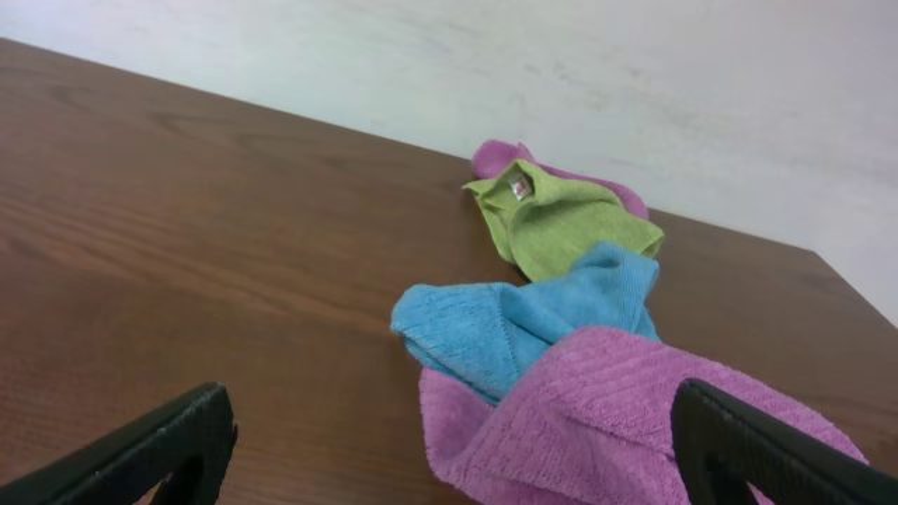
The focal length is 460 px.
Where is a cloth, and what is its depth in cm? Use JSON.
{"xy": [479, 328], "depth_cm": 28.5}
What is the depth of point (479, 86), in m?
0.58
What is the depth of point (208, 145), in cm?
48.1
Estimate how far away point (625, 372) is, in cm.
25.8
